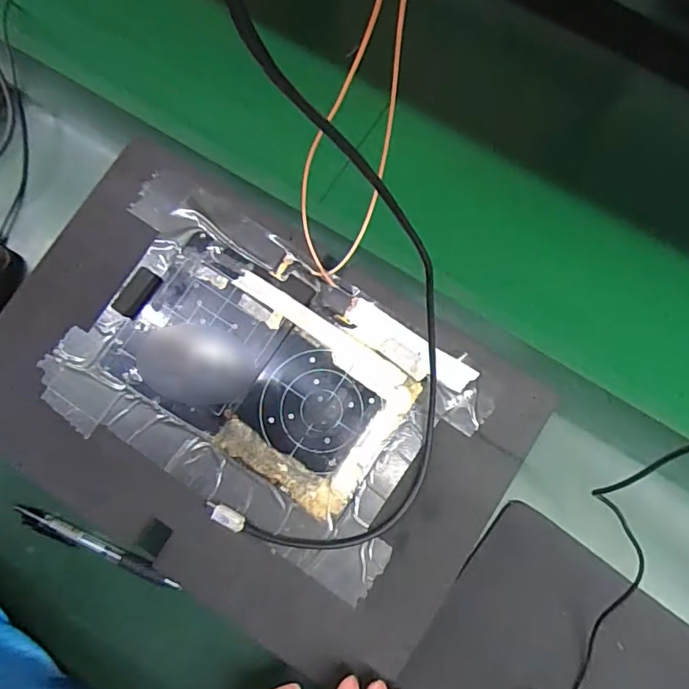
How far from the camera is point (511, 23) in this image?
51.3 centimetres

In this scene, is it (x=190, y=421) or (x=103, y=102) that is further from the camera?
(x=103, y=102)

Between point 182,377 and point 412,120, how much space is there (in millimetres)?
284

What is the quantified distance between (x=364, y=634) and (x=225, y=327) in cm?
23.7

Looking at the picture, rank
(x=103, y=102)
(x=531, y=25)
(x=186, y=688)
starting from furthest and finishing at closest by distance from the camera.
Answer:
(x=531, y=25)
(x=103, y=102)
(x=186, y=688)

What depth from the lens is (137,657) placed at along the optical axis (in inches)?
14.66

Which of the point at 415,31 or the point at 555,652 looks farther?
the point at 415,31

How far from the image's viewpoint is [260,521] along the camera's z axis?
370mm

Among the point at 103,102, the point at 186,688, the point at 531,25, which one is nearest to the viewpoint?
the point at 186,688

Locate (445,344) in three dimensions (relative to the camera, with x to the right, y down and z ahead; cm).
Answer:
(7.5, 0.0, 38.6)

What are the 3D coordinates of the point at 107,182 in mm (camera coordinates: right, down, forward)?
(-185, -127, 408)

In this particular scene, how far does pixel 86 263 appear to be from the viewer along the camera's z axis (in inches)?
15.60

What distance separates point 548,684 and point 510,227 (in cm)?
34.5

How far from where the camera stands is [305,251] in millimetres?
395

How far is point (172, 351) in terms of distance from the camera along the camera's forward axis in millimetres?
389

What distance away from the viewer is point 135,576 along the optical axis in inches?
15.12

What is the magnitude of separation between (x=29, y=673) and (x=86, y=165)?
0.372 meters

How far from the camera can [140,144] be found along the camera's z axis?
42.6 centimetres

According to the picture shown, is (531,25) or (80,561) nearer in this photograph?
(80,561)

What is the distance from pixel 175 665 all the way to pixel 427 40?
2.027 ft

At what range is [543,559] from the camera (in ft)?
1.276

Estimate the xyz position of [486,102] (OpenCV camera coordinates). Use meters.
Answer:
(0.164, -0.280, 0.602)

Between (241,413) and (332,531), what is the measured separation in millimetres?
107
